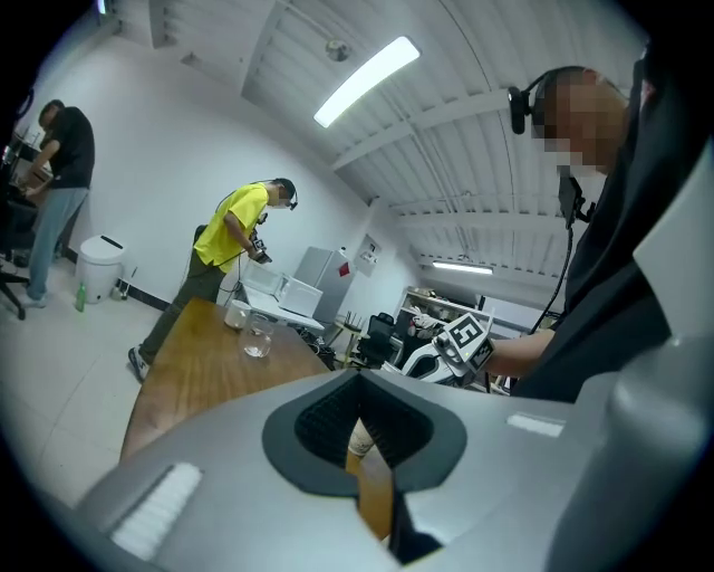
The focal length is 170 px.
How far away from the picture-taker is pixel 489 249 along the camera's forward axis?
2.621 m

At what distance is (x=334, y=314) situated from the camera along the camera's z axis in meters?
2.150

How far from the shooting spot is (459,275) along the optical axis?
375.8 centimetres

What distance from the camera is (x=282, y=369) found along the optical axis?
0.520m

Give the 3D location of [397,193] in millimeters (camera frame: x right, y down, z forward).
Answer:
(683, -1479, 2541)

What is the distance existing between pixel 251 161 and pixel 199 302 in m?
1.921

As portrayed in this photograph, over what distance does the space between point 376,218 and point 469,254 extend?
2.066 metres

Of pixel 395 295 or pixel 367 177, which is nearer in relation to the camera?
pixel 367 177

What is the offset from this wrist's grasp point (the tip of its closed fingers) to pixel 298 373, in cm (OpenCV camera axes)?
(-21.3, 26.6, 43.0)

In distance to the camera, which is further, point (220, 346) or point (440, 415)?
point (220, 346)

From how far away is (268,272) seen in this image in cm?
149.3

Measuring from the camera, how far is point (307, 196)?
7.042ft

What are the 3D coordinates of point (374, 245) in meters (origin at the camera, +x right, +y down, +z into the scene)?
(0.313, -0.667, 2.865)

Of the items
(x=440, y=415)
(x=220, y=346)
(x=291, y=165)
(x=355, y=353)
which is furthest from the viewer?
(x=355, y=353)

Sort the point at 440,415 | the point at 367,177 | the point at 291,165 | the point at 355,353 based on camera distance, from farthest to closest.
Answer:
the point at 355,353, the point at 367,177, the point at 291,165, the point at 440,415

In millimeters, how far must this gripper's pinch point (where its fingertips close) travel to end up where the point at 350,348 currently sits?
2376

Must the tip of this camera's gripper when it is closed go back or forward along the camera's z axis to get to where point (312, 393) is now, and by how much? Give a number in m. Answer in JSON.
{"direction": "back", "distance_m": 0.030}

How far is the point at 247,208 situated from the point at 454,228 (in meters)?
3.016

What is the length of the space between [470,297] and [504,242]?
2193mm

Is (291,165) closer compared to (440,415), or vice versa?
(440,415)

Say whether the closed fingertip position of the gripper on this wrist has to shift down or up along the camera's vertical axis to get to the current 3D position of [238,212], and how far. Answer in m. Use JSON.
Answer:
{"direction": "up", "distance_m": 0.469}

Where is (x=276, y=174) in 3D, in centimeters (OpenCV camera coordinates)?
(-102.2, -139.2, 181.8)

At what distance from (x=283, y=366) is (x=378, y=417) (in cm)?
56.9

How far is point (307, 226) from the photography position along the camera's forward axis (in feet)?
7.339

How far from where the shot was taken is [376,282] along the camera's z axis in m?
3.103

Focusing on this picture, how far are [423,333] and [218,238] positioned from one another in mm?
2100

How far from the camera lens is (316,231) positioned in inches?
92.08
